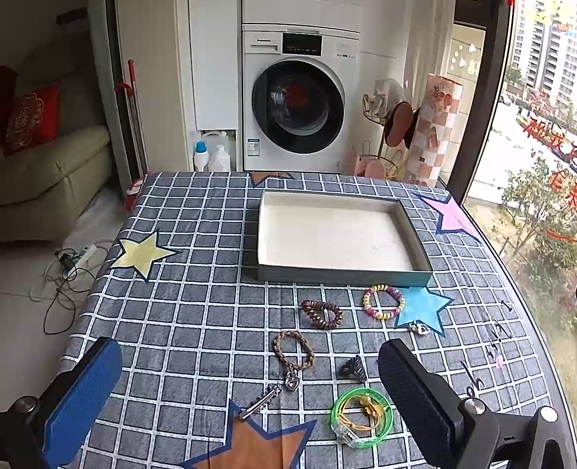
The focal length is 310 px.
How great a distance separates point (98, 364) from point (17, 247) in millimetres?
1706

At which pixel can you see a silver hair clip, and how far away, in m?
(260,402), 0.310 m

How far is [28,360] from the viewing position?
29.47 inches

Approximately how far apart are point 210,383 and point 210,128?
1518mm

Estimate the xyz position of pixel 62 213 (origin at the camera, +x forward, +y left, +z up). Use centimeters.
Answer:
(100.0, 91.0, 9.9)

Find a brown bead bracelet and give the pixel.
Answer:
[321,313]

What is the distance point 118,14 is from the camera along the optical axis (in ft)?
2.857

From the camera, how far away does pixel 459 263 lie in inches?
20.81

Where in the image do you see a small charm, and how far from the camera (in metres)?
(419, 328), 0.412 metres

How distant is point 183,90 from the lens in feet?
3.861

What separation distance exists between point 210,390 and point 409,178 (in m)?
1.292

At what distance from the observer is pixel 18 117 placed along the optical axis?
1073 mm

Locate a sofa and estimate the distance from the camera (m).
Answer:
(37, 180), 0.874 m

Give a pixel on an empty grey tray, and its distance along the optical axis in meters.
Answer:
(345, 277), 0.456 meters

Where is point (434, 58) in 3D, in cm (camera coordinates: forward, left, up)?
(118.5, -73.3, 84.5)

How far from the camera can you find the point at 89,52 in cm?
115.8

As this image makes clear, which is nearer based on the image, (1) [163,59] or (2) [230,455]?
(2) [230,455]

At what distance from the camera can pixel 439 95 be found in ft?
3.448

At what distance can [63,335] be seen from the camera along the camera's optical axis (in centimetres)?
86.4

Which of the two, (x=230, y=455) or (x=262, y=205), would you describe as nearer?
(x=230, y=455)

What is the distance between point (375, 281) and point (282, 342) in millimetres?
179

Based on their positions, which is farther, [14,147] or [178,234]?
[14,147]

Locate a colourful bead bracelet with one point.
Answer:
(383, 302)
